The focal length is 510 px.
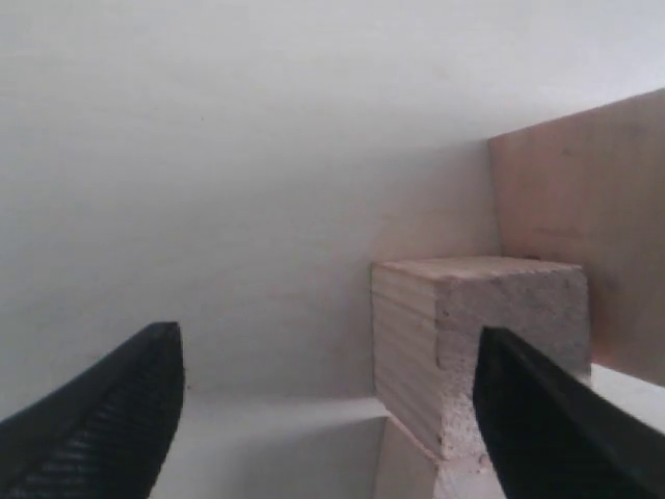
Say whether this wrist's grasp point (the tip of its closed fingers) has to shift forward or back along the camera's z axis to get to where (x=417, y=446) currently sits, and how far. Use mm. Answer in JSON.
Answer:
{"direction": "forward", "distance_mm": 47}

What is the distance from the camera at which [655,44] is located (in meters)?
0.234

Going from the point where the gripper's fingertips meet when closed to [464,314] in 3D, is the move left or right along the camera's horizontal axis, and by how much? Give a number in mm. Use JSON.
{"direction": "right", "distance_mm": 37}

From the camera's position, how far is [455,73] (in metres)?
0.205

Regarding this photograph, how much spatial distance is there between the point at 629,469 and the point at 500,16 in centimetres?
19.0

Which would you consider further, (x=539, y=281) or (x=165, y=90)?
(x=165, y=90)

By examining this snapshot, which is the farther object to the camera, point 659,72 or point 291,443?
point 659,72

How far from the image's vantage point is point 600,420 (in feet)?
0.262

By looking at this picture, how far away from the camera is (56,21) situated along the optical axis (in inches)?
6.47

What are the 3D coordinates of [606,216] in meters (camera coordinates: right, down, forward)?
(0.080, -0.003, 0.149)

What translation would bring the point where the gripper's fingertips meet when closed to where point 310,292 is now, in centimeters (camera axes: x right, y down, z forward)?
(-0.9, -0.8, 6.6)

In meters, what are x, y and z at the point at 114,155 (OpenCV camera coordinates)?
(-0.070, -0.023, 0.168)

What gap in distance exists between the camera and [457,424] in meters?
0.145

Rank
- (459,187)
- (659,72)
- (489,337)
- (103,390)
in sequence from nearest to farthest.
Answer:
(103,390), (489,337), (459,187), (659,72)

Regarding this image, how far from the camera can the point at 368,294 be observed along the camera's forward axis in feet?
0.627

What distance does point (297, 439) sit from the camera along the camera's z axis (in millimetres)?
183

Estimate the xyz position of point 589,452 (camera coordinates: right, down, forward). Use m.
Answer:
(0.037, 0.032, 0.074)

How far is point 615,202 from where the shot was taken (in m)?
0.145

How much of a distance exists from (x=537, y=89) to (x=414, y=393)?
137 millimetres

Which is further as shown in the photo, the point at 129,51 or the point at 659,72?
the point at 659,72

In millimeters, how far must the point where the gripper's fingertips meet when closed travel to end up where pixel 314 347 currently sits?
67

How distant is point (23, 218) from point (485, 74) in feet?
0.578

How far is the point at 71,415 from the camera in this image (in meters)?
0.077

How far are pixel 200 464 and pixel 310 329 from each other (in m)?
0.057

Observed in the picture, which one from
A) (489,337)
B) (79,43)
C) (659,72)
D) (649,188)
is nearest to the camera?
(489,337)

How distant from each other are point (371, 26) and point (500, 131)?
6.7 cm

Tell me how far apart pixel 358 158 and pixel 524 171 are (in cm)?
5.9
